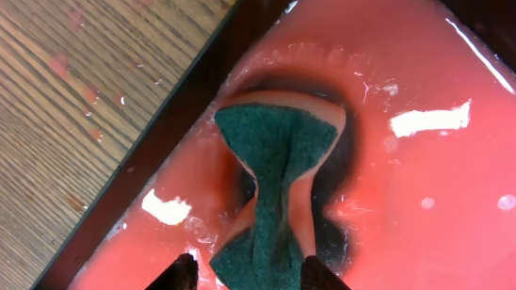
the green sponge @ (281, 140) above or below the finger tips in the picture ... above
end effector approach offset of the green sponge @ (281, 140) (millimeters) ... 37
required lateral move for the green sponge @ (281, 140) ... right
